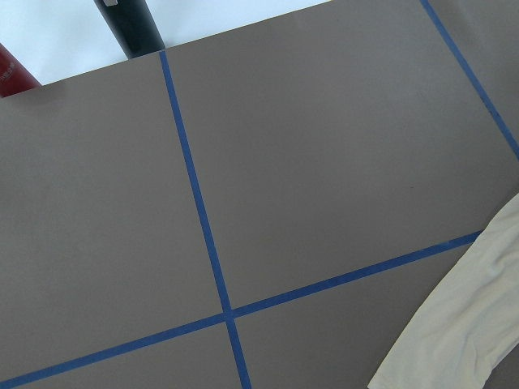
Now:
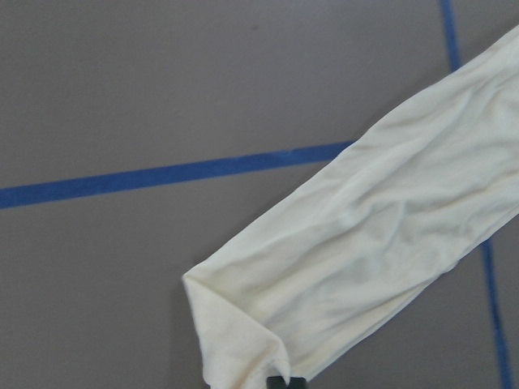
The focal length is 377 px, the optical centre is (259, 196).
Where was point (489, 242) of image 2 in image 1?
out of view
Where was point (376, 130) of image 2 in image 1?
[494, 222]
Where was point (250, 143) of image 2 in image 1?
[427, 243]
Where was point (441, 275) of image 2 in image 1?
out of view
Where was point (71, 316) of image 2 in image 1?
[368, 337]
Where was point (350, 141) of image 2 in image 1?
[481, 230]
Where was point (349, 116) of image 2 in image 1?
[476, 218]
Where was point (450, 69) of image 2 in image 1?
out of view
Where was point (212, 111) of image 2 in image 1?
[404, 231]
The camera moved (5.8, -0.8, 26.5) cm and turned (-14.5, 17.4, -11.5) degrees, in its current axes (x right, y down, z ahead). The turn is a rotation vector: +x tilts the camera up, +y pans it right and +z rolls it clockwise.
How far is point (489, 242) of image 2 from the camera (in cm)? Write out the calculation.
Same point in image 1: out of view, so can't triangulate
Depth by eye: about 25.8 cm
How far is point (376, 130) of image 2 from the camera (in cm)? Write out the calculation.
Same point in image 1: (494, 222)
Lens distortion: small
With the camera's turn undone = (494, 222) rotated by (14.5, -17.4, 11.5) degrees = (358, 159)
Shift in y = 159 - 130 = 29 px
Pixels from centre = 159 - 196 = -37 px
Depth = (focal length * move down - pixels from centre * move ahead) / shift = (377 * (-0.8) - (-37) * 26.5) / 29 = (-301.6 - (-980.5)) / 29 = 678.9 / 29 = 23.4 cm
